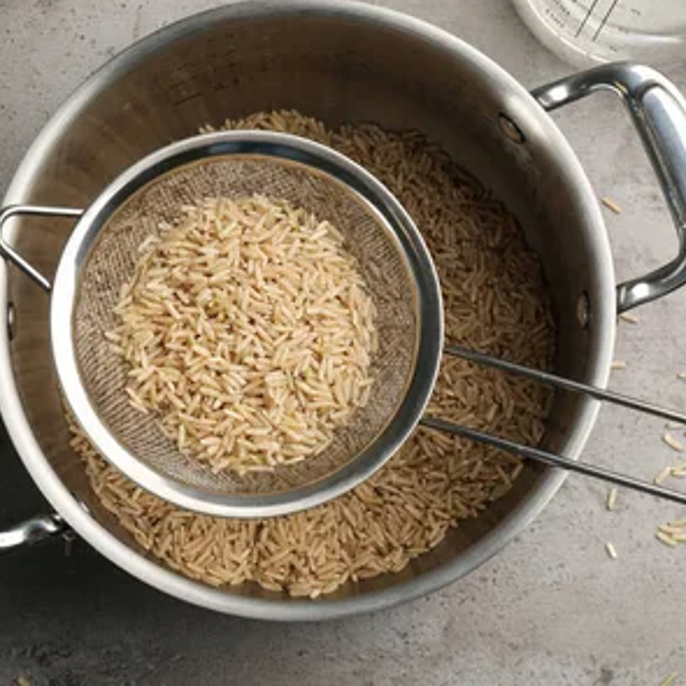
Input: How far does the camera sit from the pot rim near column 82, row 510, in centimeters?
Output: About 75.2 cm
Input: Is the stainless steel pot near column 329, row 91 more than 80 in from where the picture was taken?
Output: No
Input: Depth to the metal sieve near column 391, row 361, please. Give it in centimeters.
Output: About 77.5 cm
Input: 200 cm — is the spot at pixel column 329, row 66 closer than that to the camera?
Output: Yes
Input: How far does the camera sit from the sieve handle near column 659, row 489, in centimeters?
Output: About 73.1 cm
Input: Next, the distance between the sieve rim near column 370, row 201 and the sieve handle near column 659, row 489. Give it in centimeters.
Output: About 14.7 cm
